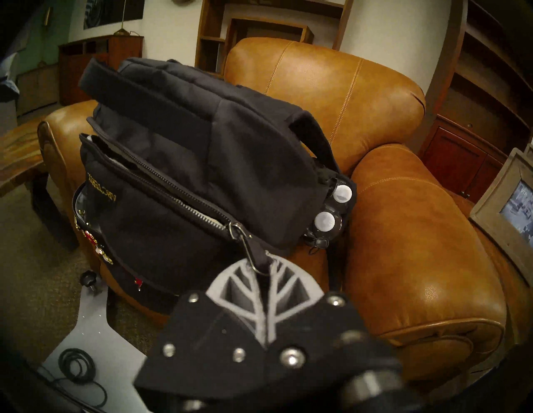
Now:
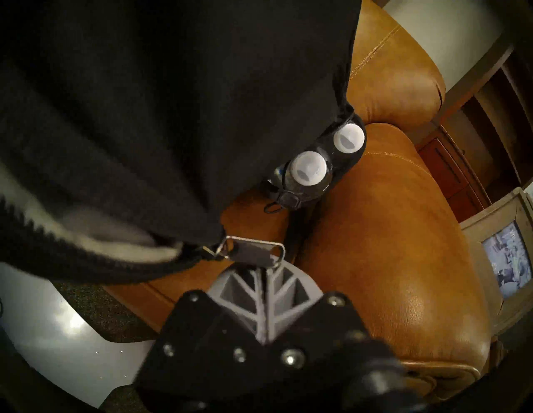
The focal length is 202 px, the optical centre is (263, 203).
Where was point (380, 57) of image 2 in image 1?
[355, 98]
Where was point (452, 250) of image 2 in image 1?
[446, 241]
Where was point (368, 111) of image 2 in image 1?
[363, 144]
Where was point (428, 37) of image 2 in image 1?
[393, 39]
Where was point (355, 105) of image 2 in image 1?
[350, 143]
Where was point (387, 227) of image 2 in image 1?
[393, 242]
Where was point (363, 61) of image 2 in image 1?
[343, 108]
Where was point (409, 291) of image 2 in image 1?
[414, 280]
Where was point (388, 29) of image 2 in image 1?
[353, 70]
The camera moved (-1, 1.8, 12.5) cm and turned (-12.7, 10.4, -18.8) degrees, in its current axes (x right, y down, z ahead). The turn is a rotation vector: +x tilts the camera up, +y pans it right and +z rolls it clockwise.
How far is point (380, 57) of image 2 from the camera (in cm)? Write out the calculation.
Match in image 1: (355, 98)
Lens distortion: too large to triangulate
Depth ~ 49.4 cm
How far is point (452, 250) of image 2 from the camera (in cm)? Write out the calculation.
Match in image 1: (446, 241)
Lens distortion: too large to triangulate
Depth ~ 18.3 cm
